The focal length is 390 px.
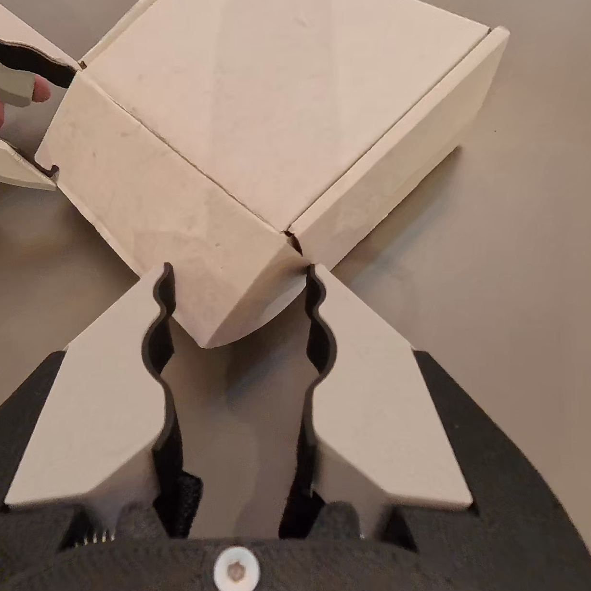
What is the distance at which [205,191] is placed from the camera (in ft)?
0.478

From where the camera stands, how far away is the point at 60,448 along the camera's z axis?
0.063 meters

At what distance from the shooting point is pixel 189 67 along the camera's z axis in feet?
0.547

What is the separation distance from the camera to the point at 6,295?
203 millimetres

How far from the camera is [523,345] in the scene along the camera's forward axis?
0.540 feet

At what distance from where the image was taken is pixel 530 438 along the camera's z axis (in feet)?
0.502

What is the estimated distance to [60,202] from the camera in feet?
0.728

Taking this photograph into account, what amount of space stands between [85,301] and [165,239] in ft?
0.260

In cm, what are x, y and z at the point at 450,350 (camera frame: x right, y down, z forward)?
(6.0, 2.2, 16.7)

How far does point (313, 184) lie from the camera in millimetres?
139

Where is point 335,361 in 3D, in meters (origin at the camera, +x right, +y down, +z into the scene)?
(0.008, 0.015, 0.091)

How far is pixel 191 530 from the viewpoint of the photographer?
15.2 cm

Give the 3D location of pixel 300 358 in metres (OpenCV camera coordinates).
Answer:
(0.001, 0.028, 0.172)
